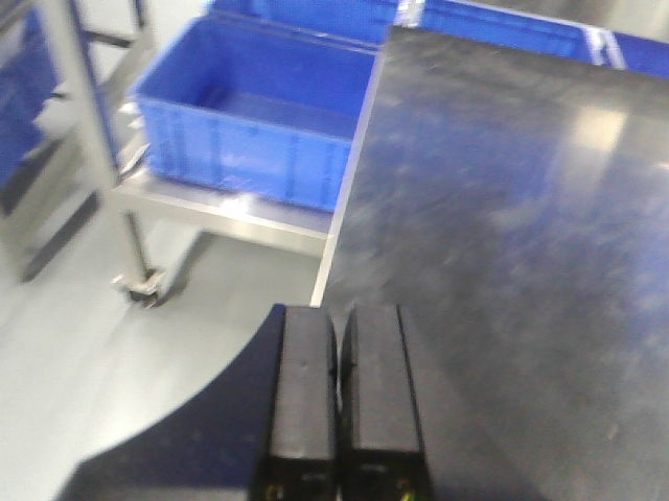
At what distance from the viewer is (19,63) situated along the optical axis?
1299 millimetres

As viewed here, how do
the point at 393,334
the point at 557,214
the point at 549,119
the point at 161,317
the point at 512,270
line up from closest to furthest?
the point at 393,334 → the point at 512,270 → the point at 557,214 → the point at 549,119 → the point at 161,317

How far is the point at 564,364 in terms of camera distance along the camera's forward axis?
0.305 metres

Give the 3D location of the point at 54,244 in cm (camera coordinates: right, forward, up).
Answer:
(-68.2, 134.1, -4.4)

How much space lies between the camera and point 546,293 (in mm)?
343

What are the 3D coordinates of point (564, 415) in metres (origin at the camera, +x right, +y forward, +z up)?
(0.131, 0.282, -0.102)

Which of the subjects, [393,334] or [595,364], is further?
[595,364]

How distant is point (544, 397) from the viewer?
0.947 feet

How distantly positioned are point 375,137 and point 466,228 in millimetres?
119

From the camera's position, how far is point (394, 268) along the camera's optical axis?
1.127 feet

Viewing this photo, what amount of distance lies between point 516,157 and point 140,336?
38.79 inches

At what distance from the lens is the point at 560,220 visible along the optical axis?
15.56 inches

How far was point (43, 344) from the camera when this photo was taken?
1.147m

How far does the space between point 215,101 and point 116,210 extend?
13.08 inches

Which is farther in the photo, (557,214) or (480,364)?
(557,214)

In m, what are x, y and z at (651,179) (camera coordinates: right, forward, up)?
(0.281, 0.444, 0.042)

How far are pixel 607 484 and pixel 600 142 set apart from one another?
318mm

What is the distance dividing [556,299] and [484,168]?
132 millimetres

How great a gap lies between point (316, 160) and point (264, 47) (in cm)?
36.2

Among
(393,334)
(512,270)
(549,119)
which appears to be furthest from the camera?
(549,119)

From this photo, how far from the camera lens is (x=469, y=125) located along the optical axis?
0.472 meters

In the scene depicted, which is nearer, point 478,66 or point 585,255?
point 585,255

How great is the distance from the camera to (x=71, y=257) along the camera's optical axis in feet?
4.326
